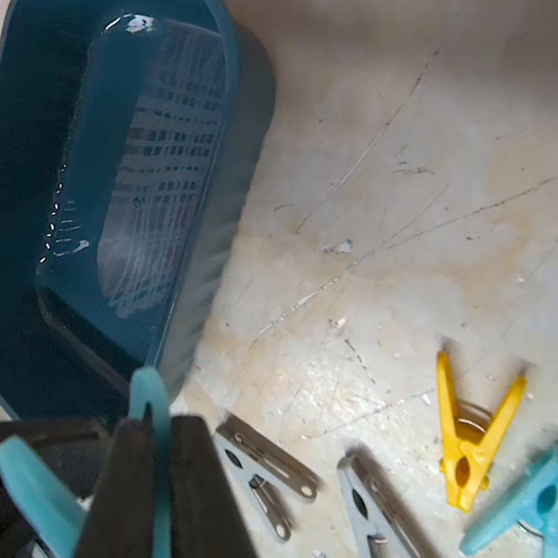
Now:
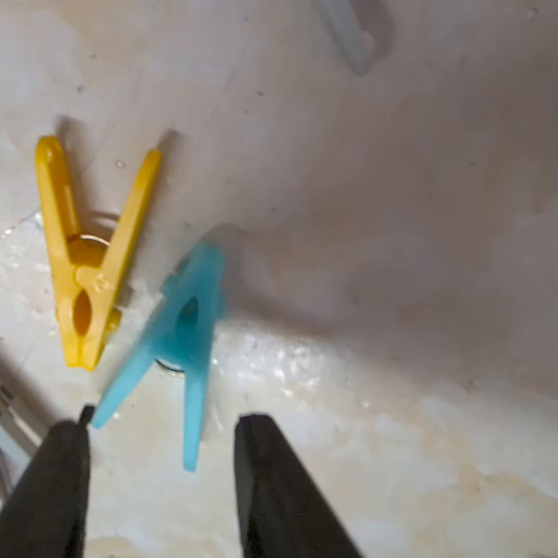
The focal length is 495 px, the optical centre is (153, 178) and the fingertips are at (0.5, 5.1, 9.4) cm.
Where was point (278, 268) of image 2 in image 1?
out of view
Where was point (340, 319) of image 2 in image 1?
out of view
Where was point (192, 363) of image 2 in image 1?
[550, 533]
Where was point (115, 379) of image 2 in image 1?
[481, 525]
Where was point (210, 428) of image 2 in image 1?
out of view
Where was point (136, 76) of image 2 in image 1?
[507, 324]
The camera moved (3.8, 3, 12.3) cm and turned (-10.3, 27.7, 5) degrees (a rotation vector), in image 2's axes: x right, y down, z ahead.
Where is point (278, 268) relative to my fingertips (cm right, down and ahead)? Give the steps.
Same point in image 1: out of view, so can't triangulate
Depth ≈ 12.5 cm
Right of the camera ≈ 3.2 cm
Down from the camera ≈ 2.1 cm
From the fingertips = (right, down, depth) − fingertips = (3.2, 2.1, 12.5) − (0.5, 5.1, 9.4) = (2.7, -3.0, 3.1) cm
Is that point where the fingertips would close? no
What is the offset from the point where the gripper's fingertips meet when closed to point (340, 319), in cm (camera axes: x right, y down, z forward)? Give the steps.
Same point in image 1: out of view, so can't triangulate
Depth ≈ 12.5 cm
Right of the camera ≈ 4.7 cm
Down from the camera ≈ 3.3 cm
From the fingertips = (right, down, depth) − fingertips = (4.7, 3.3, 12.5) − (0.5, 5.1, 9.4) = (4.2, -1.8, 3.1) cm
Is that point where the fingertips would close? no
